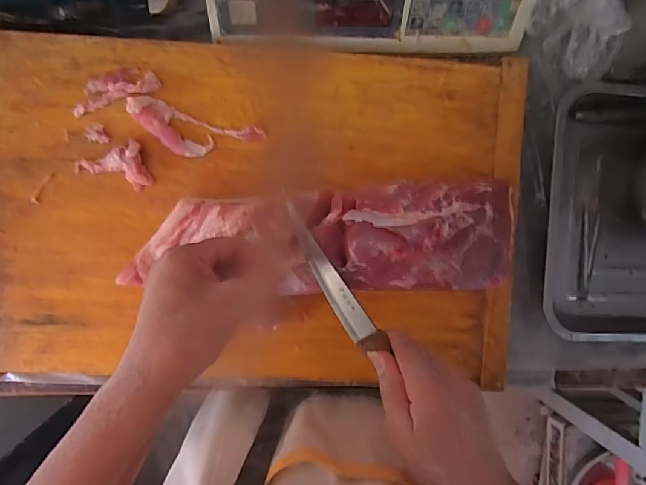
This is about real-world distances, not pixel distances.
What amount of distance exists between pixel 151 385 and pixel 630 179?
0.553 m

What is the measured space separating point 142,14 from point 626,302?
0.657 metres

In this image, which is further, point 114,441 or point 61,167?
point 61,167

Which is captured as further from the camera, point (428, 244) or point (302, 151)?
point (302, 151)

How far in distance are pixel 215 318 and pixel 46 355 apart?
11.02 inches

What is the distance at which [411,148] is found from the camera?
45.7 cm

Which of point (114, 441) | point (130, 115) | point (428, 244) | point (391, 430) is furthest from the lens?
point (130, 115)

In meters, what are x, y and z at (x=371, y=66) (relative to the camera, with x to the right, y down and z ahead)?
(0.051, -0.185, 0.445)

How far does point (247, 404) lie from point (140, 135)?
33.3 cm

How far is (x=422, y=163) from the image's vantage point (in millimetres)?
460

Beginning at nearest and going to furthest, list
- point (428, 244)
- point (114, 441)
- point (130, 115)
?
point (114, 441)
point (428, 244)
point (130, 115)

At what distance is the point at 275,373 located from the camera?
1.531 ft

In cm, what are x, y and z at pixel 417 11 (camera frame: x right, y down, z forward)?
(9.6, -23.5, 42.8)

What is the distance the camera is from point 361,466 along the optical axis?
1.191ft

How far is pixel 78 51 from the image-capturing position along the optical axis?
1.417 ft

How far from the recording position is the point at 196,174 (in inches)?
17.66

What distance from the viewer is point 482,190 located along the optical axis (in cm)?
41.2

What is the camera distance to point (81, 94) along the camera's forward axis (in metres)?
0.439

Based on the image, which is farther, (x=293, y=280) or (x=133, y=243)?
(x=133, y=243)

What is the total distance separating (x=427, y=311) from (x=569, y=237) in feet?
0.659

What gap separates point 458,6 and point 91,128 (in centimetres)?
39.3

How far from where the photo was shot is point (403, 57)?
17.63 inches

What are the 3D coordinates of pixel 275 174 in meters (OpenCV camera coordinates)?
(-0.051, -0.074, 0.460)
